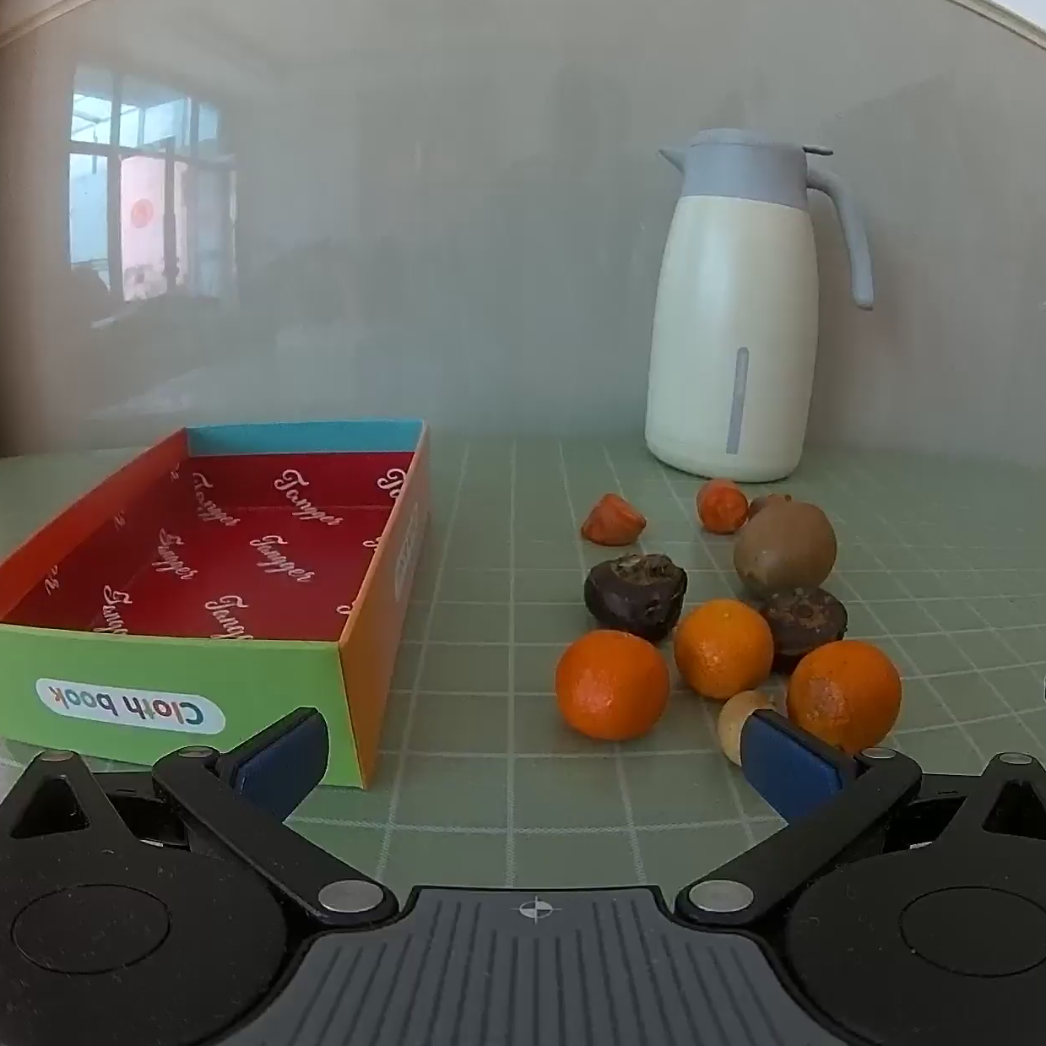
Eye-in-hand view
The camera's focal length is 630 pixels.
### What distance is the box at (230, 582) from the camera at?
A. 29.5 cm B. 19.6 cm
A

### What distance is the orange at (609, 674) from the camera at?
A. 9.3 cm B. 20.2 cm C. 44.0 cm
B

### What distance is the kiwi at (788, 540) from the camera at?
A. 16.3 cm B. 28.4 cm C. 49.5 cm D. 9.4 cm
B

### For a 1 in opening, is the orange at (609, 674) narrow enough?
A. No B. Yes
A

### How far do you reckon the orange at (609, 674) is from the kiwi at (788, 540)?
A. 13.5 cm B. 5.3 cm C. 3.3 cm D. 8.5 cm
A

